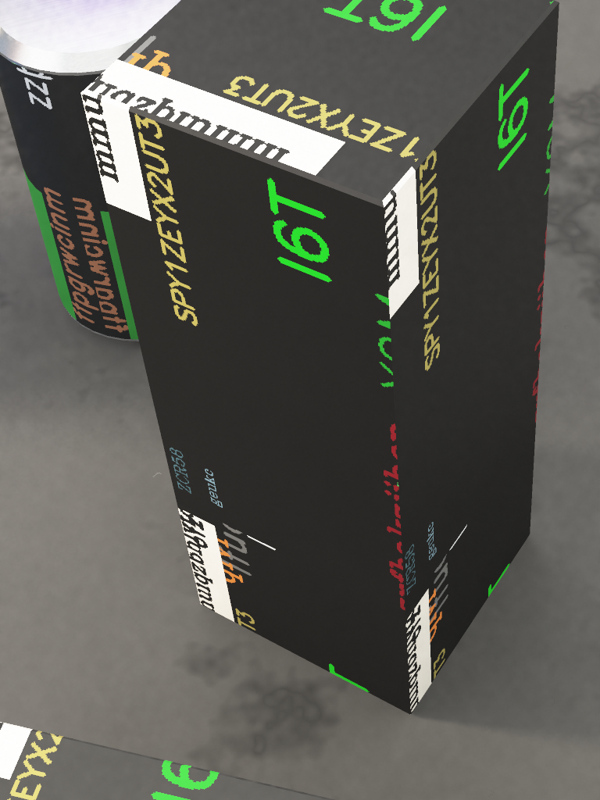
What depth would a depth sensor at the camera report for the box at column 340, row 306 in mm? Roughly 322mm.
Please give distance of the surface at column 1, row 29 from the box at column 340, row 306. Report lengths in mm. Roughly 189mm.
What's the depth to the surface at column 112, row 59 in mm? Roughly 448mm.
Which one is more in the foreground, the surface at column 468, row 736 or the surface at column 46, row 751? The surface at column 46, row 751.
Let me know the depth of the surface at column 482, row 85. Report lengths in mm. Roughly 312mm.
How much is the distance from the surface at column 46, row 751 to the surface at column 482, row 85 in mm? Roughly 184mm.
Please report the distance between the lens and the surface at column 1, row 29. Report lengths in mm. Roughly 458mm.
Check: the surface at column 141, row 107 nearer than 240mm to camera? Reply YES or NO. NO.
